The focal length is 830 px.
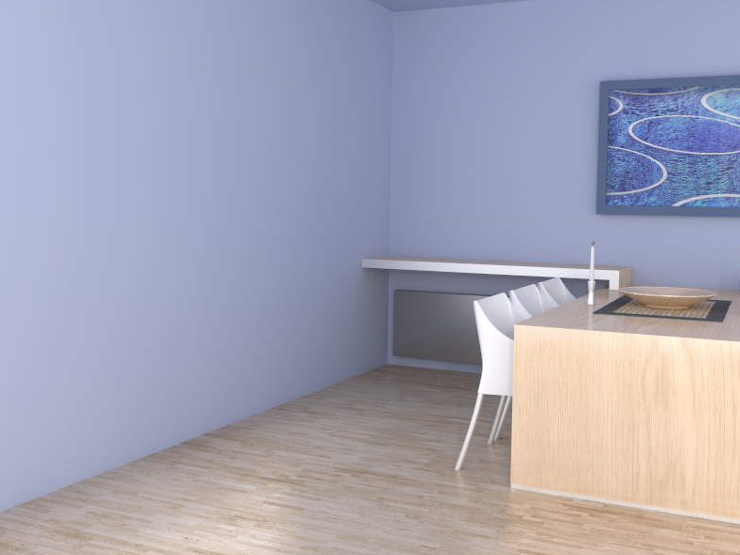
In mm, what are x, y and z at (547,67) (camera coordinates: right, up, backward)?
(1248, 1476, -5763)

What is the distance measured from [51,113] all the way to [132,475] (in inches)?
63.4

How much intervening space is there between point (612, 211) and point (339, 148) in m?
1.90

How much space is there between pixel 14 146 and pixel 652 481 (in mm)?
2868

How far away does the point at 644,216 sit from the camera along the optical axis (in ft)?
18.2

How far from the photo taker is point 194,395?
14.4 feet

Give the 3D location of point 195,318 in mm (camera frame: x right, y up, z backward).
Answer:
(-899, -209, -4352)

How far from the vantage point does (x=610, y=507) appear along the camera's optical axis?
340 centimetres

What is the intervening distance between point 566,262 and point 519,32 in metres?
1.67

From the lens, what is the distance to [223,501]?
11.4 feet

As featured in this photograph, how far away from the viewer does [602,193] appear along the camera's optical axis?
558cm

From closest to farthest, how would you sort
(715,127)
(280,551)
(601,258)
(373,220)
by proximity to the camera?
(280,551)
(715,127)
(601,258)
(373,220)

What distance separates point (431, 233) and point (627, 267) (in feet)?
4.89

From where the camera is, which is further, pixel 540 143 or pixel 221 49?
pixel 540 143

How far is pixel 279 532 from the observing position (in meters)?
3.15

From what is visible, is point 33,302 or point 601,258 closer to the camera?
point 33,302

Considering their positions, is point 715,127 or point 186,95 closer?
point 186,95

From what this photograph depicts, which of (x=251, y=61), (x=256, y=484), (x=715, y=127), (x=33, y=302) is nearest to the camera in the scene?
(x=33, y=302)

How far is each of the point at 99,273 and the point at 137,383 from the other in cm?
59

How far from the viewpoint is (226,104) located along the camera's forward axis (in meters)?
4.48

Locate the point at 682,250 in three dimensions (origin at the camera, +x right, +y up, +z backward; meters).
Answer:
(2.08, 0.18, -5.45)

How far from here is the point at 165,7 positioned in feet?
13.2

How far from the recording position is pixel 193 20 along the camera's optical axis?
4.20 metres
